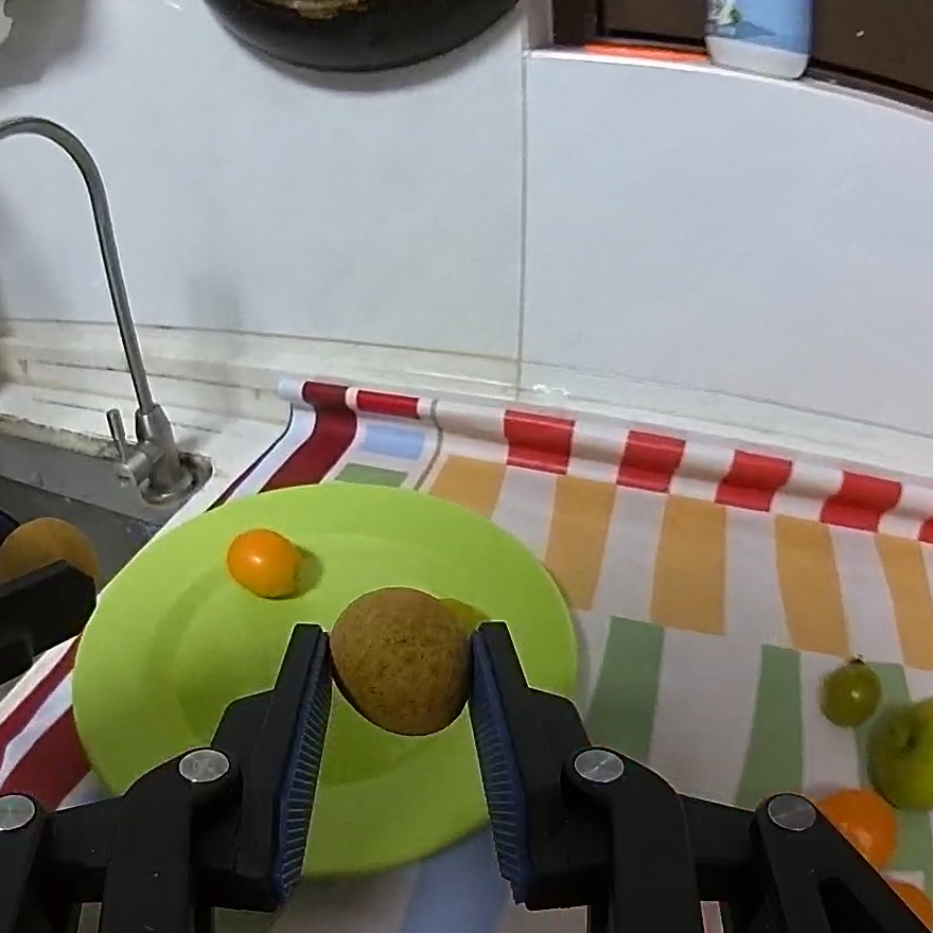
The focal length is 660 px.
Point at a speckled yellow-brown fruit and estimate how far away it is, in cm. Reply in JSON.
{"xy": [398, 644], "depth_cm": 10.9}
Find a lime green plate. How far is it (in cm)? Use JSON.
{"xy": [174, 638], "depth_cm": 28.8}
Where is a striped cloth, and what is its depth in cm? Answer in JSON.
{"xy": [721, 577], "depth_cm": 31.5}
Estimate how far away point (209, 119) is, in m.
0.37
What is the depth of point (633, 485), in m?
0.38
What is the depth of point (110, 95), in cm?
38.3
